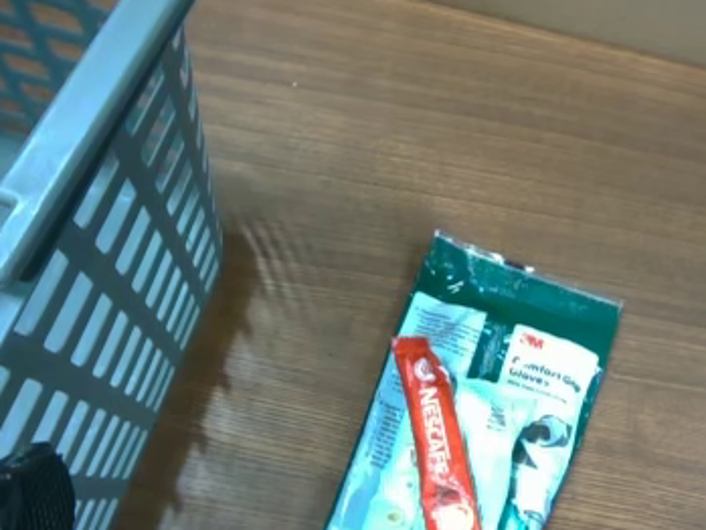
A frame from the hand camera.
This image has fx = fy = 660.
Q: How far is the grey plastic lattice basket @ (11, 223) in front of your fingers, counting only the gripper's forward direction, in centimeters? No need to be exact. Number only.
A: 7
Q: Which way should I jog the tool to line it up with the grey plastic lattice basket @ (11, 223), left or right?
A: left
